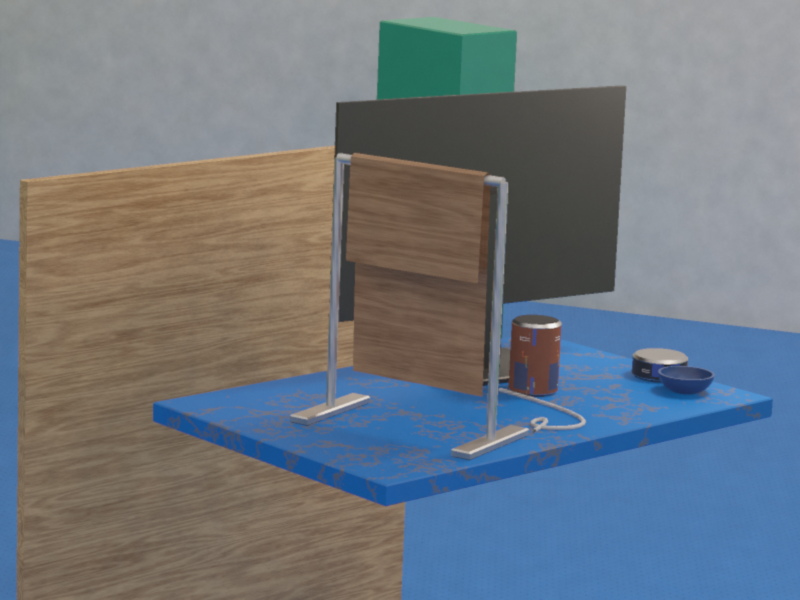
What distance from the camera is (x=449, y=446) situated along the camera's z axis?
3.66 meters

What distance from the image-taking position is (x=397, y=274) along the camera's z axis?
12.205 feet

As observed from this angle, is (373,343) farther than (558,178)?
No

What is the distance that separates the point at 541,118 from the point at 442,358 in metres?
0.52

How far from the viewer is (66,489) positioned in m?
4.14

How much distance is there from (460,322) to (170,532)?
33.26 inches

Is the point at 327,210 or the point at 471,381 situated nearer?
the point at 471,381

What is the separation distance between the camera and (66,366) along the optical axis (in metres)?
4.09

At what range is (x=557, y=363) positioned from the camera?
3.95 m

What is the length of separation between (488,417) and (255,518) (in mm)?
871

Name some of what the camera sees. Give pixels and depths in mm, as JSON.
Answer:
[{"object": "can", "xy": [535, 355], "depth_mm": 3924}]

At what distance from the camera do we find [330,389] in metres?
3.79

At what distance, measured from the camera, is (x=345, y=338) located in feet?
14.71

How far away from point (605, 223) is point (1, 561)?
1.68 meters

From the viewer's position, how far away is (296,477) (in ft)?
14.66

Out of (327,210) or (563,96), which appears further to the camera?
(327,210)

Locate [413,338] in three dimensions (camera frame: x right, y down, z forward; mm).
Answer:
(19, 54, 3726)

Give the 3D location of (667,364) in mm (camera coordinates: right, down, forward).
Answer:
(407, 98, 4046)
